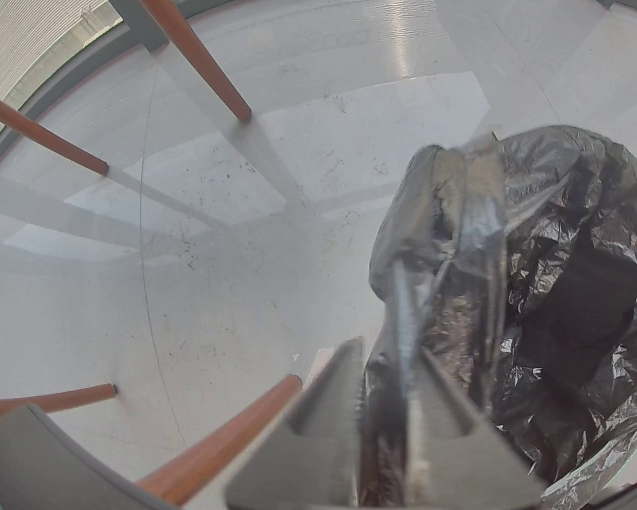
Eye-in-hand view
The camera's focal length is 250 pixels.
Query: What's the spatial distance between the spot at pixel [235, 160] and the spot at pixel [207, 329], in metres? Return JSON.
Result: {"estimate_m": 0.260}
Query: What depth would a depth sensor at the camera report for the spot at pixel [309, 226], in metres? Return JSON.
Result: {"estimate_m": 0.360}
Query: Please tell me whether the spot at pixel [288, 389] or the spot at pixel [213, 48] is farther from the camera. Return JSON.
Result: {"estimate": "spot at pixel [213, 48]"}
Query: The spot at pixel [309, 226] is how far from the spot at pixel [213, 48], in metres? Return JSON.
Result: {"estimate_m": 0.447}
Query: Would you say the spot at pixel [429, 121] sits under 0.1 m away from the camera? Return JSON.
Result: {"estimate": false}
